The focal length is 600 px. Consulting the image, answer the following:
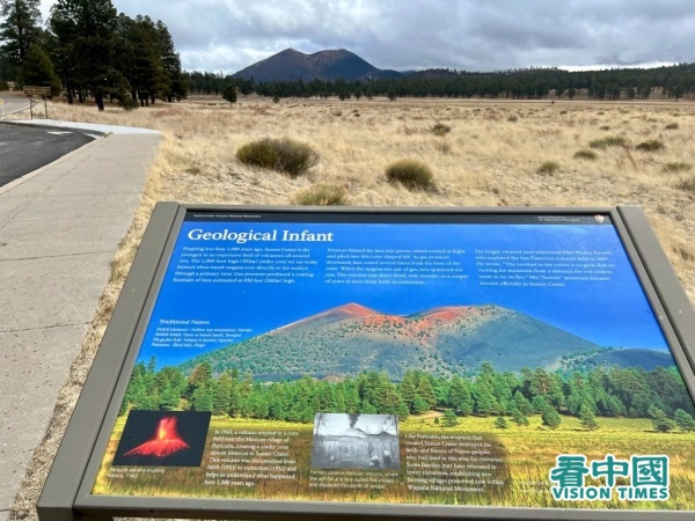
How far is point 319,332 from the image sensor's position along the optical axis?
2.55 m

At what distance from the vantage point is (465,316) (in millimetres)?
2594

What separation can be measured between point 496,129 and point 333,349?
2663 cm

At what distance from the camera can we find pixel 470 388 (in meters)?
2.31

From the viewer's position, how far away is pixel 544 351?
244 cm

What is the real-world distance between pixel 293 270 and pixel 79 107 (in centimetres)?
4980

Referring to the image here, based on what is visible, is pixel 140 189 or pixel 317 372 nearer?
pixel 317 372

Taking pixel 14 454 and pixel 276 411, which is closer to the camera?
pixel 276 411

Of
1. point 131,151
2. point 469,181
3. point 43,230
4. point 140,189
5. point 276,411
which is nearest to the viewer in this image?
point 276,411

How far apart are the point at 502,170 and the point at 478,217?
13006 millimetres

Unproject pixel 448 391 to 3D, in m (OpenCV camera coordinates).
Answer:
(0.39, 0.50, 2.29)

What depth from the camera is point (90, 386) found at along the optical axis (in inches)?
91.6

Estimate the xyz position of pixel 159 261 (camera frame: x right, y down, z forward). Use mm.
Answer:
(-887, 3, 2816)

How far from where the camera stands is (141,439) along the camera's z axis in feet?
7.11

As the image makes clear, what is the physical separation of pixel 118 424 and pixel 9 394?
76.1 inches

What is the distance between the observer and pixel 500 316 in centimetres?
257

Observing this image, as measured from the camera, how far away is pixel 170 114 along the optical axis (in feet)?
136

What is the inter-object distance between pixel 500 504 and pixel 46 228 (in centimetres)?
693

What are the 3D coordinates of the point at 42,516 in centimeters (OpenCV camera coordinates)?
(-102, 86, 201)

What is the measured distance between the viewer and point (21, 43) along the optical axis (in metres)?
65.5

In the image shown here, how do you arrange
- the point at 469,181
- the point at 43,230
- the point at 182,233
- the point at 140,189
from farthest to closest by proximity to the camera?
1. the point at 469,181
2. the point at 140,189
3. the point at 43,230
4. the point at 182,233

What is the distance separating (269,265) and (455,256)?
889 mm

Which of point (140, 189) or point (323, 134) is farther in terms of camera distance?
point (323, 134)
